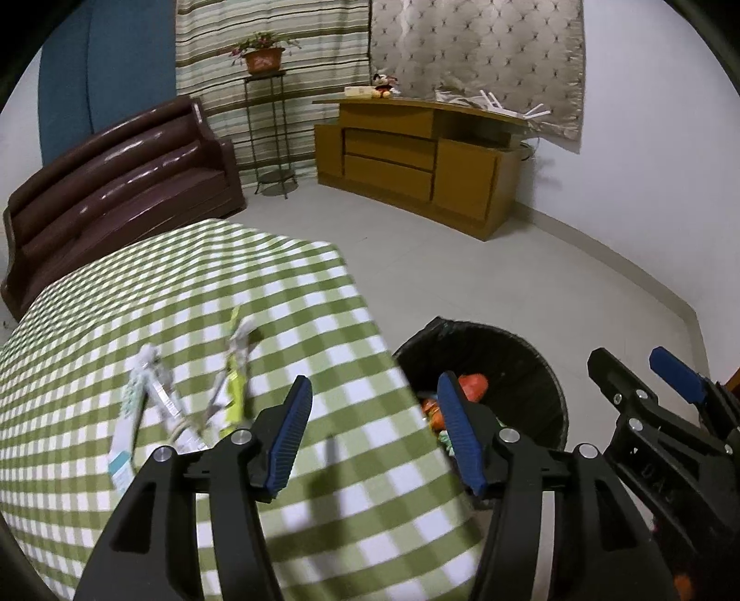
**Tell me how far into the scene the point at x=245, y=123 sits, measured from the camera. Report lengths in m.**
1.58 m

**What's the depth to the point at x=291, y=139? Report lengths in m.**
1.73 m

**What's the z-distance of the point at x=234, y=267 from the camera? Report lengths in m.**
0.25 m

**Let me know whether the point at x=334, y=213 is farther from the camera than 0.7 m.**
yes

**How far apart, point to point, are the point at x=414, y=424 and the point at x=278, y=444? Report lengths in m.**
0.08 m

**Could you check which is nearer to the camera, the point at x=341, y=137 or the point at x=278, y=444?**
the point at x=278, y=444

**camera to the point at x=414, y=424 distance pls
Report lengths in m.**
0.14 m

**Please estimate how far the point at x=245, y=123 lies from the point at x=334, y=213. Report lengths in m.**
1.07 m

